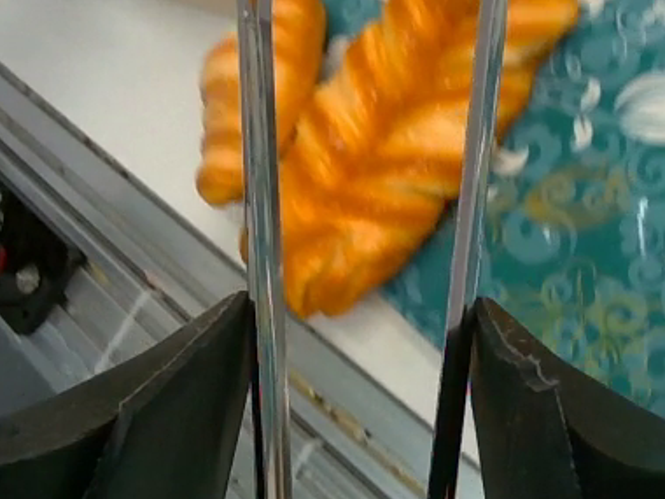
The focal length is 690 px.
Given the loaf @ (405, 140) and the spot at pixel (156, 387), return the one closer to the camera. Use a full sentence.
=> Of the spot at pixel (156, 387) and the loaf @ (405, 140), the one nearer the lens is the spot at pixel (156, 387).
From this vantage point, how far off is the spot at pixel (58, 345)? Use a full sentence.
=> The picture puts the spot at pixel (58, 345) at a depth of 464 mm.
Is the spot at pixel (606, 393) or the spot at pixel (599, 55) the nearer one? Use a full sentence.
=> In the depth comparison of the spot at pixel (606, 393) and the spot at pixel (599, 55), the closer one is the spot at pixel (606, 393).
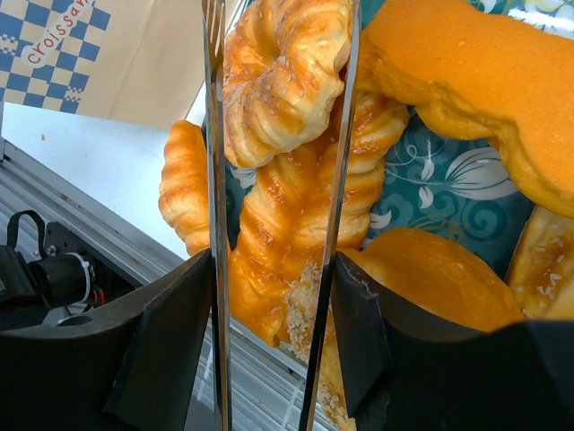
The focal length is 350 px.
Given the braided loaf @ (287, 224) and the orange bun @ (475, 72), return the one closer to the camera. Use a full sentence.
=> Of the orange bun @ (475, 72) and the braided loaf @ (287, 224), the one nearer the lens is the orange bun.
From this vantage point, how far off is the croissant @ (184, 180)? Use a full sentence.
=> The picture puts the croissant @ (184, 180) at a depth of 272 mm.
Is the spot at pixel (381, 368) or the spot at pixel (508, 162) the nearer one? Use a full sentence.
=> In the depth comparison of the spot at pixel (381, 368) and the spot at pixel (508, 162), the closer one is the spot at pixel (381, 368).
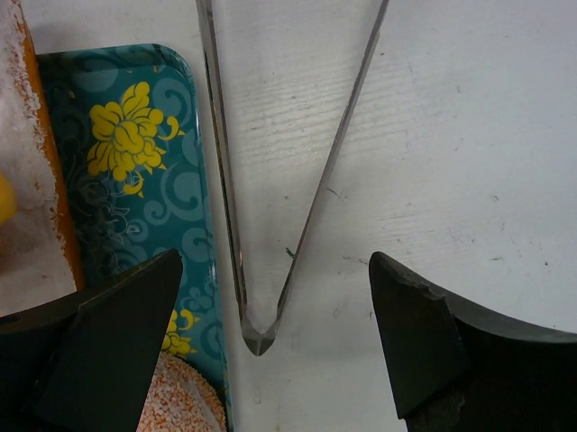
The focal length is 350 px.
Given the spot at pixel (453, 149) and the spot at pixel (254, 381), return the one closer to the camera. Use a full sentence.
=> Of the spot at pixel (254, 381) and the spot at pixel (453, 149), the one nearer the lens is the spot at pixel (453, 149).
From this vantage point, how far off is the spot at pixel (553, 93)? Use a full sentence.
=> The picture puts the spot at pixel (553, 93) at a depth of 195 mm.
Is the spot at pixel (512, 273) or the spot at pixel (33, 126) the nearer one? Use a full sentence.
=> In the depth comparison of the spot at pixel (512, 273) and the spot at pixel (33, 126), the closer one is the spot at pixel (33, 126).
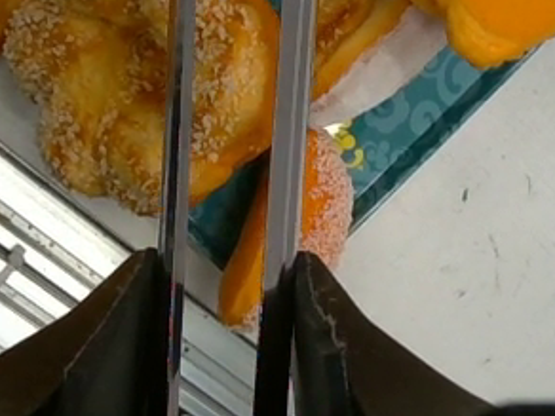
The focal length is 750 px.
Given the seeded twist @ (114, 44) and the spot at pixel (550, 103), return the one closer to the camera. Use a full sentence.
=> Of the spot at pixel (550, 103) and the seeded twist @ (114, 44), the one nearer the lens is the seeded twist @ (114, 44).
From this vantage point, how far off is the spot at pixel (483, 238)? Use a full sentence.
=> The picture puts the spot at pixel (483, 238) at a depth of 479 mm.
